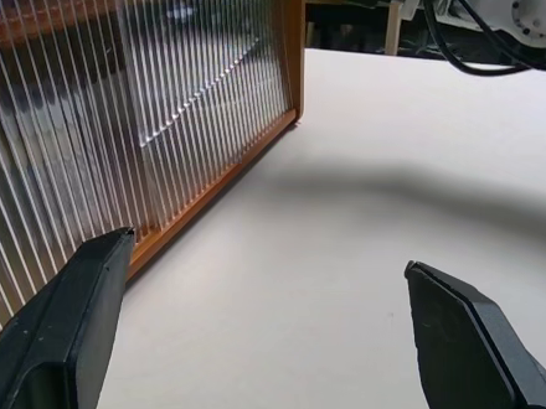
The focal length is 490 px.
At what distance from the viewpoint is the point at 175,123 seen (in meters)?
0.314

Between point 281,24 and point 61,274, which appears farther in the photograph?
point 281,24

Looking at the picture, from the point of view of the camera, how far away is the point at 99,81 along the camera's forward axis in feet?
0.811

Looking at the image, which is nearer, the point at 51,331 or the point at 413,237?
the point at 51,331

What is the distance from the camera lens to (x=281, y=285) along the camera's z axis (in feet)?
1.020

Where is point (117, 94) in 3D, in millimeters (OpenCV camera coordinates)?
(-84, -59, 261)

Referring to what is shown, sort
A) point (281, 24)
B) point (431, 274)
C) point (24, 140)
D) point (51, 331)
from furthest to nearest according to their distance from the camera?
point (281, 24) > point (24, 140) > point (431, 274) > point (51, 331)

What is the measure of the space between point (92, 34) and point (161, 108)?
0.068 meters

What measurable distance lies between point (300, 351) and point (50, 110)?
178 mm

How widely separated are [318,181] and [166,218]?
0.469 feet

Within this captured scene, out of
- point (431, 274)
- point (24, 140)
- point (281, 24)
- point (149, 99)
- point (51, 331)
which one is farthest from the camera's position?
point (281, 24)

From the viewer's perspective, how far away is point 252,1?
362mm

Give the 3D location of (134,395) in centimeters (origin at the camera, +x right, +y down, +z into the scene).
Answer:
(-7.1, 9.8, 24.1)

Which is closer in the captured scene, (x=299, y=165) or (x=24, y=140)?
(x=24, y=140)

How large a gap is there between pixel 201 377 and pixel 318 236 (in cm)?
14.1

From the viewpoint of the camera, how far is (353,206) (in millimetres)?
384

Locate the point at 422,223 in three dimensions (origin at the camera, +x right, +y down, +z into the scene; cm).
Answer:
(10.9, 1.4, 36.5)

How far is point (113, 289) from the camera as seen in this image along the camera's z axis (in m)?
0.087

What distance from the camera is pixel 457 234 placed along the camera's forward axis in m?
0.354

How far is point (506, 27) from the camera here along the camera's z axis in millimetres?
361

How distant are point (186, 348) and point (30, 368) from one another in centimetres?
21.3

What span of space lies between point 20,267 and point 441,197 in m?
0.306

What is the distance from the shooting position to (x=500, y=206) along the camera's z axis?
382 millimetres
